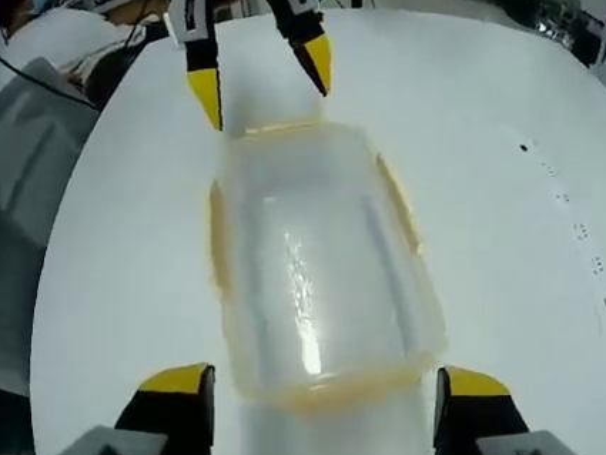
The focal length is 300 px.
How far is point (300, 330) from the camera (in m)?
0.205
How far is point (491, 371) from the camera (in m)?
0.180
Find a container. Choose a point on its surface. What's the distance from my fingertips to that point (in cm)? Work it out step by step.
Where the fingertips would meet: pixel (345, 346), depth ~ 12.8 cm
Container: pixel (332, 314), depth ~ 21.1 cm
Ahead = object depth - fingertip depth = 21.1 - 12.8 = 8.3 cm
Right of the fingertips ~ -0.2 cm
Down from the fingertips ~ 1.0 cm
Distance = sqrt(ahead**2 + right**2 + down**2) = sqrt(8.3**2 + (-0.2)**2 + 1.0**2) = 8.4 cm
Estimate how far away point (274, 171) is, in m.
0.285
